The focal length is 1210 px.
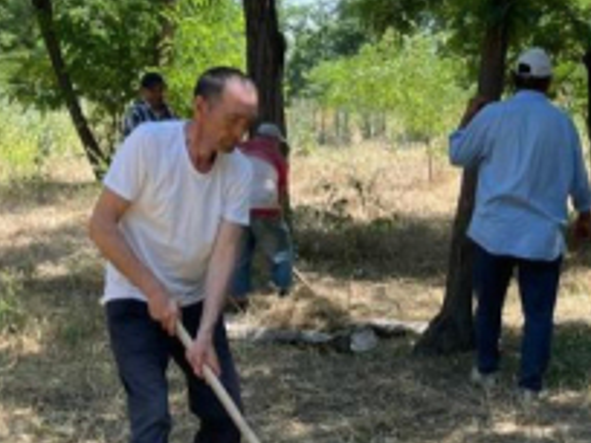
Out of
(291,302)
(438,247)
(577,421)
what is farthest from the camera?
(438,247)

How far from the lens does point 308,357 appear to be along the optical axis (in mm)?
7306

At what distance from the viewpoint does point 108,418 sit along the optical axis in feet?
19.8

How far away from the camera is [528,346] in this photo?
6166 millimetres

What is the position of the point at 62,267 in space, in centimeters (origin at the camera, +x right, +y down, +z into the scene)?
(-205, 42, 1080)

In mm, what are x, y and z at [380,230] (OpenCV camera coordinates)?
(837, 89, 11841)

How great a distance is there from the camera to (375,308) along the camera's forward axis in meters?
8.88

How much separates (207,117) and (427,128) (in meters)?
16.4

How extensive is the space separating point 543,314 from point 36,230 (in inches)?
312

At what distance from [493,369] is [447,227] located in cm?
653

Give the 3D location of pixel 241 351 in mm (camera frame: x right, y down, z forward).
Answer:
(-329, 808, 7493)

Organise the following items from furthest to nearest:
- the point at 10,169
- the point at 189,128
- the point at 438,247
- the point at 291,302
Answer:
the point at 10,169, the point at 438,247, the point at 291,302, the point at 189,128

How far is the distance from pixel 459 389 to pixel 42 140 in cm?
1431

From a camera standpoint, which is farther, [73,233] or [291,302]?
[73,233]

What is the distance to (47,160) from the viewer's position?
63.0 ft

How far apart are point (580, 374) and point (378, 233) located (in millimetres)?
5258

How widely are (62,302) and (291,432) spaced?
3795 mm

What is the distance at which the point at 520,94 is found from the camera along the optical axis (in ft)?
20.0

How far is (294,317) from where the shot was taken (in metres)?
8.19

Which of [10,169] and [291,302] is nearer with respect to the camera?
[291,302]

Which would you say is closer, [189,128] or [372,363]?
[189,128]

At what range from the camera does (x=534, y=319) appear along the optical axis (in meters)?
6.16

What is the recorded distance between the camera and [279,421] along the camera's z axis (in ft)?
19.5
